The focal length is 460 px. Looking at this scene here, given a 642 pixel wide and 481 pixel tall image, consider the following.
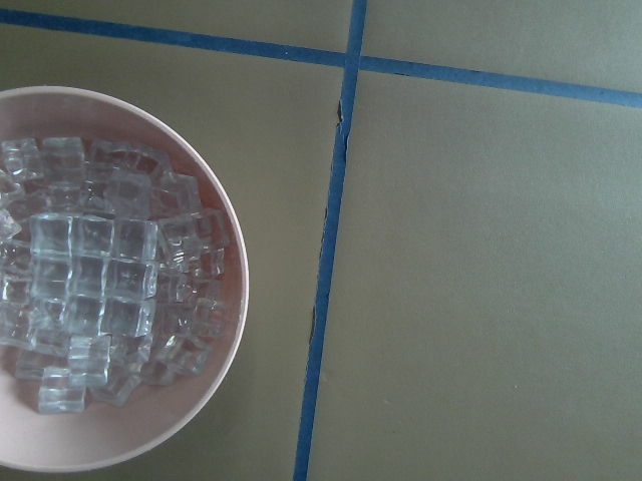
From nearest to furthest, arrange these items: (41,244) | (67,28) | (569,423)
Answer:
(41,244) → (67,28) → (569,423)

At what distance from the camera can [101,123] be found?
270 mm

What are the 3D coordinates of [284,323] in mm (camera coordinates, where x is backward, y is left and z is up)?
(-339, 28, -62)

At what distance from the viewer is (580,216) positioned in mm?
342

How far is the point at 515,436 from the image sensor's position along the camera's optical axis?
0.348 meters

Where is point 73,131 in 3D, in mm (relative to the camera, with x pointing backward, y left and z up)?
(-281, 151, 65)

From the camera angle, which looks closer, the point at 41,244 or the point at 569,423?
the point at 41,244

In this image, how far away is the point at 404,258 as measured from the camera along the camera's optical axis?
1.115 ft

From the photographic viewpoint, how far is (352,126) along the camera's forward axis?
33.4cm

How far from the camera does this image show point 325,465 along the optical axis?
0.346 m

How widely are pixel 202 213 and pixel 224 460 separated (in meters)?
0.189

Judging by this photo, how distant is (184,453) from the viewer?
0.342 meters

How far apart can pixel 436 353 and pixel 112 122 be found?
0.874ft

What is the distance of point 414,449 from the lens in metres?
0.347

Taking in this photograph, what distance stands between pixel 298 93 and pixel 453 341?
0.701 feet

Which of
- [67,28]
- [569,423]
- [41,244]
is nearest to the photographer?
[41,244]

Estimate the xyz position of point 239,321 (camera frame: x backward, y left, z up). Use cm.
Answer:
(-24.6, 4.4, -4.4)

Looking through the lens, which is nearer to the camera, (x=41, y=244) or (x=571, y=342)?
(x=41, y=244)

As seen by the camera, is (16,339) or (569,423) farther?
(569,423)

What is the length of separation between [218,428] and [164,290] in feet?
0.402

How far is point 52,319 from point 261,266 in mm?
135

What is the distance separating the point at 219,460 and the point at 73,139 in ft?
0.803

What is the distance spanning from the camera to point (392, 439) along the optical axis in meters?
0.346
